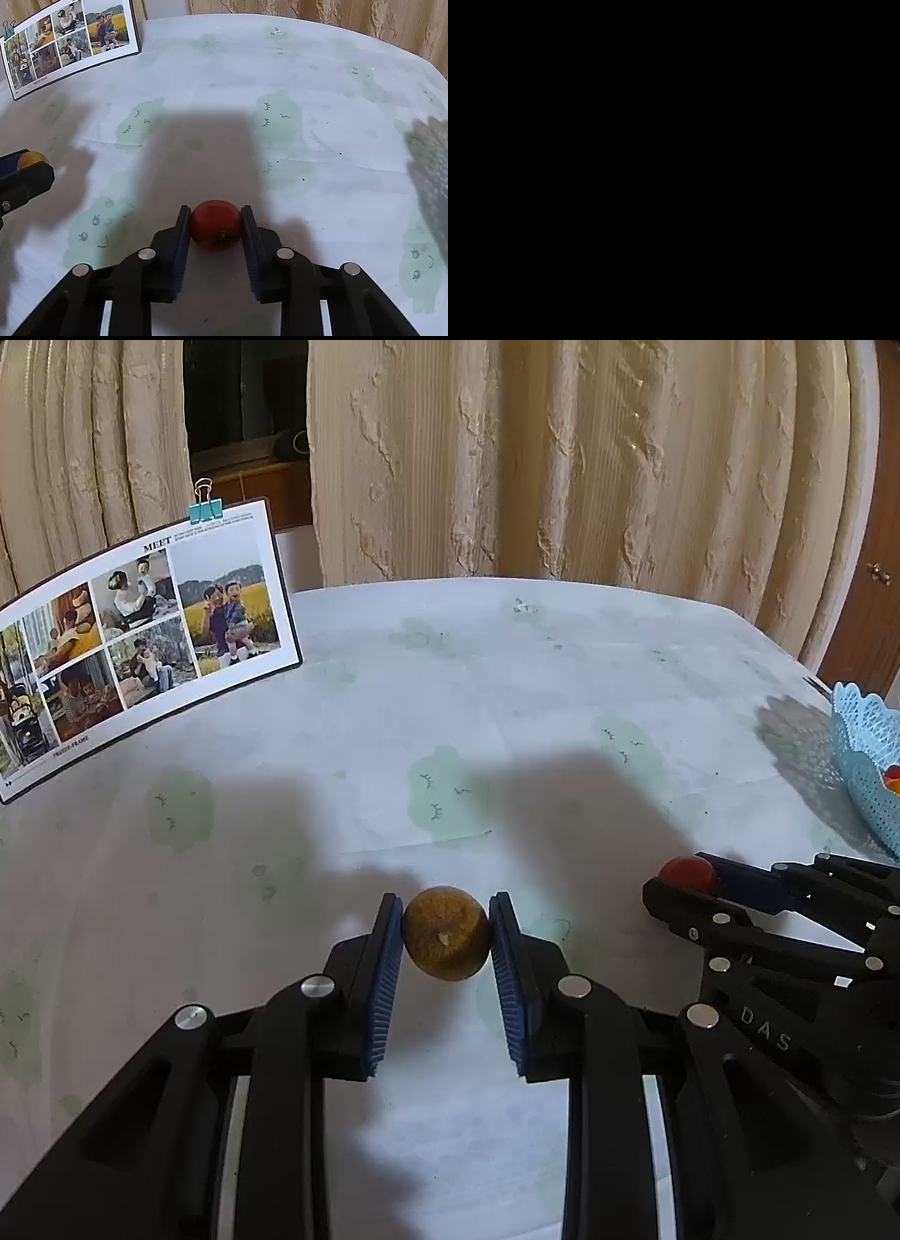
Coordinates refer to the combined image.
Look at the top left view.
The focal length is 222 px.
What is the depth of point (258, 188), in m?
0.141
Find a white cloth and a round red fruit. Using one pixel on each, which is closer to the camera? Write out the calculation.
White cloth: pixel (216, 83), depth ≈ 22.4 cm
Round red fruit: pixel (216, 225), depth ≈ 10.4 cm
Depths: 10.4 < 22.4
Closer to the camera: round red fruit
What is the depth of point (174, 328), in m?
0.089
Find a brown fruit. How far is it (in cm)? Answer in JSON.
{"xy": [30, 159], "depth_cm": 10.2}
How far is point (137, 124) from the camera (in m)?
0.194
